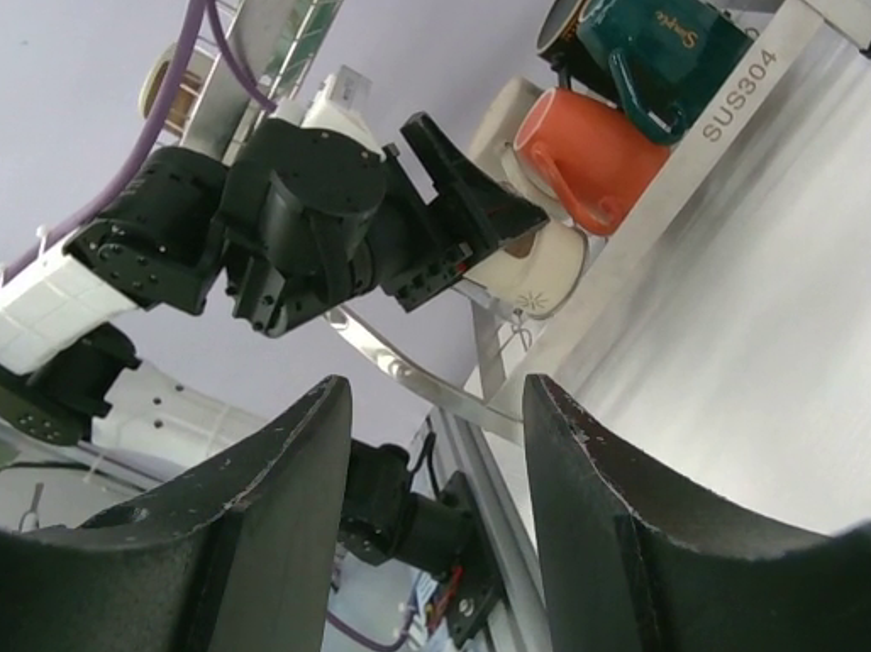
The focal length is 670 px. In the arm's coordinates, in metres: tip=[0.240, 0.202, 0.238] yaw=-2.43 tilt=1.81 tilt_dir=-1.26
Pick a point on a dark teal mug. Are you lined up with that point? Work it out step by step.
Dark teal mug: at (668, 49)
Going straight down, the gripper lands: right of the image
Error right in the image ≈ 0.129 m (measured in the arm's xy plane; from this camera angle, the point appears left of the landing spot)
Error up in the image ≈ 0.358 m
Image right, in the arm's axes = (cos(yaw), sin(yaw)) = (cos(-2.43), sin(-2.43)) = (-0.757, -0.653)
Image up, in the arm's axes = (-sin(yaw), cos(yaw)) = (0.653, -0.757)
Move = error right × image right + error up × image up = 0.129 × (-0.757, -0.653) + 0.358 × (0.653, -0.757) = (0.136, -0.355) m
Target = tip + move = (0.240, 0.202) + (0.136, -0.355) = (0.376, -0.153) m
Length of the move = √(0.136² + (-0.355)²) = 0.380 m
Lined up (within 0.02 m)? 0.380 ≥ 0.02, so no
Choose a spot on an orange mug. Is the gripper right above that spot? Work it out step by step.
Orange mug: at (597, 163)
Going straight down, the gripper lands: right of the image
Error right in the image ≈ 0.039 m (measured in the arm's xy plane; from this camera angle, the point appears left of the landing spot)
Error up in the image ≈ 0.364 m
Image right, in the arm's axes = (cos(yaw), sin(yaw)) = (cos(-2.43), sin(-2.43)) = (-0.757, -0.653)
Image up, in the arm's axes = (-sin(yaw), cos(yaw)) = (0.653, -0.757)
Move = error right × image right + error up × image up = 0.039 × (-0.757, -0.653) + 0.364 × (0.653, -0.757) = (0.208, -0.301) m
Target = tip + move = (0.240, 0.202) + (0.208, -0.301) = (0.448, -0.099) m
Length of the move = √(0.208² + (-0.301)²) = 0.366 m
Lined up (within 0.02 m)? 0.366 ≥ 0.02, so no
